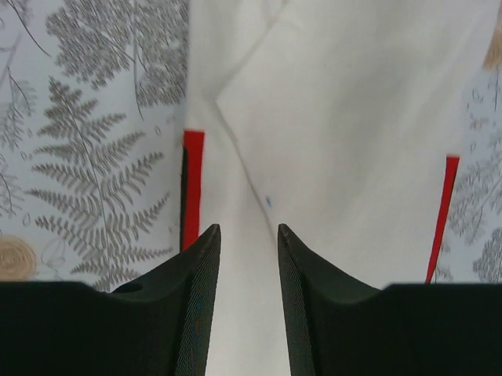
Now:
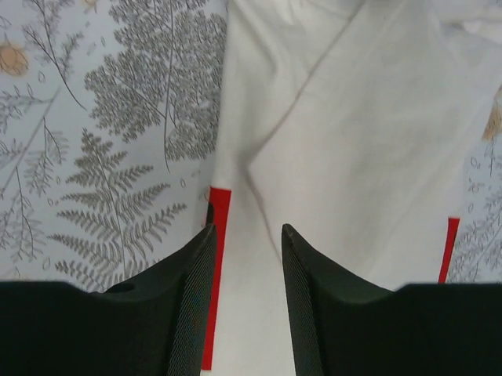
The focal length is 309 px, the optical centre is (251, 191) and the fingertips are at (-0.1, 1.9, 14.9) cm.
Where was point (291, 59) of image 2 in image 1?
out of view
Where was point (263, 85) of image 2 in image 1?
[230, 12]
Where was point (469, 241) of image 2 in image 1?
[472, 184]
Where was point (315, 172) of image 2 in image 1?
[294, 108]
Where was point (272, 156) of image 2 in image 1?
[245, 91]
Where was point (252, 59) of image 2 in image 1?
out of view
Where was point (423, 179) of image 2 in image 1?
[415, 112]
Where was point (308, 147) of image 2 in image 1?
[285, 80]
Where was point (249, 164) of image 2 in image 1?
[220, 101]
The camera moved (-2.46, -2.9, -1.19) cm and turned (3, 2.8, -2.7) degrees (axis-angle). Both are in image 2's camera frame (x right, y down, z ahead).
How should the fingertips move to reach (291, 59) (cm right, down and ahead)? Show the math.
Same point in image 1: out of view, so can't triangulate
Estimated depth: about 21.9 cm
Right of the camera = (x - centre x) * depth / focal length = (291 - 251) * 21.9 / 309 = 2.8 cm
Down from the camera = (y - centre y) * depth / focal length = (59 - 191) * 21.9 / 309 = -9.4 cm
From the fingertips = (right, down, depth) - fingertips = (2.8, -9.4, 21.9) - (-0.1, 1.9, 14.9) = (2.9, -11.3, 7.0) cm
Is that point where the fingertips would close? no
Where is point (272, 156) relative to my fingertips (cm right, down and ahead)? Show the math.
Same point in image 1: (245, 91)
Lens distortion: small
Corrected for the turn = (245, 91) rotated by (-3, -2.8, 2.7) degrees = (234, 108)
Disparity in y = 108 - 156 = -48 px
Pixels from centre = 108 - 191 = -83 px
Depth = (focal length * move down - pixels from centre * move ahead) / disparity = (309 * (-2.9) - (-83) * (-1.19)) / (-48) = (-896.1 - 98.77) / (-48) = -994.87 / (-48) = 20.7 cm
Right of the camera = (x - centre x) * depth / focal length = (272 - 251) * 20.7 / 309 = 1.4 cm
Down from the camera = (y - centre y) * depth / focal length = (156 - 191) * 20.7 / 309 = -2.3 cm
From the fingertips = (right, down, depth) - fingertips = (1.4, -2.3, 20.7) - (-0.1, 1.9, 14.9) = (1.5, -4.2, 5.8) cm
Is that point where the fingertips would close? no
